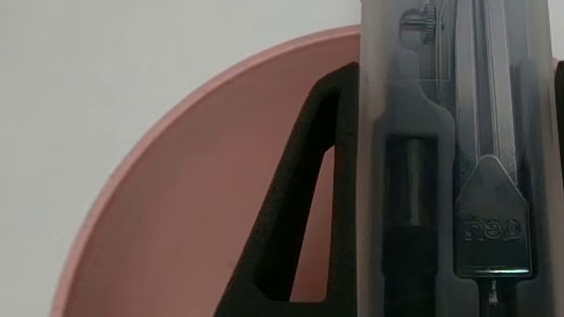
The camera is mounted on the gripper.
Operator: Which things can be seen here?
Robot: A clear case with a metal tool and a dark cylindrical piece inside, a black gripper finger, a round pink dish and a white surface.
Operator: What's the distance to the bowl at [133, 284] from the camera position?
Robot: 18.6 centimetres
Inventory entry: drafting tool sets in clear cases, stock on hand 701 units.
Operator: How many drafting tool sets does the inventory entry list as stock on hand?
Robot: The entry lists 701 units.
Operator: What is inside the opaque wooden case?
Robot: The case is actually see-through plastic, and it holds a metal tool with dark parts.
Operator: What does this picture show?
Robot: A clear plastic case holding a metal compass-like tool is seen up close, with a black triangular gripper finger beside it and a round pink dish on a white surface behind.
